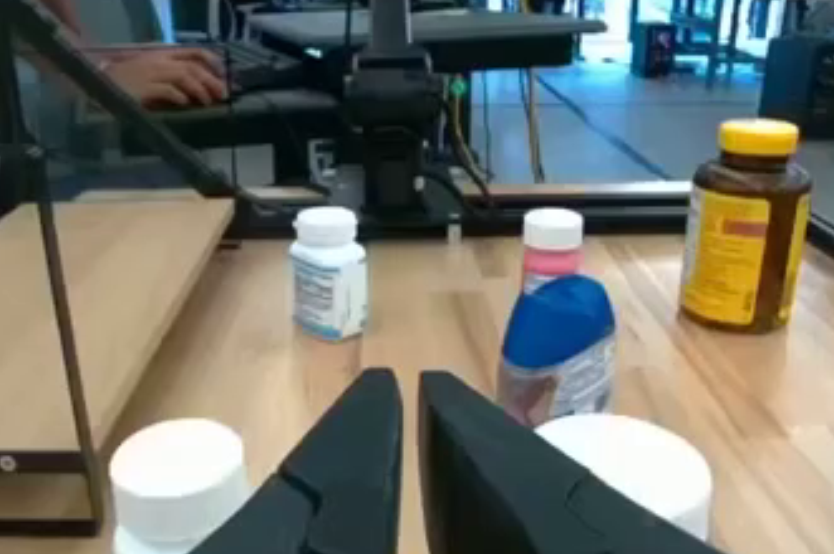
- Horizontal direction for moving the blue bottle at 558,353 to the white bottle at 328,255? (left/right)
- Left.
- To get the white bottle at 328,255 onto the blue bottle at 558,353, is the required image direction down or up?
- Down.
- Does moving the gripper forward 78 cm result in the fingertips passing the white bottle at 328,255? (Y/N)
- Y.
